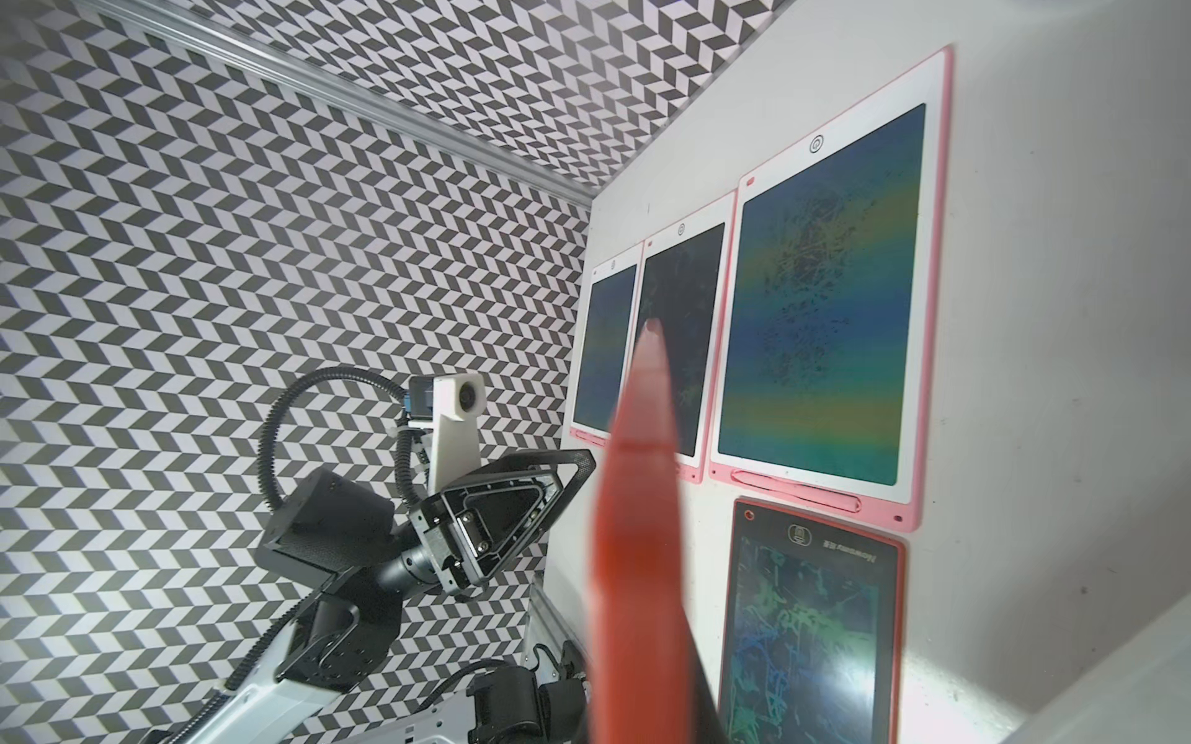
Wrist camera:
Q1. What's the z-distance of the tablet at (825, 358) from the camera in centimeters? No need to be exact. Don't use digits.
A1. Twenty-eight centimetres.

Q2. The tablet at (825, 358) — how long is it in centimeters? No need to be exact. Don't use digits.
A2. Twenty-six centimetres.

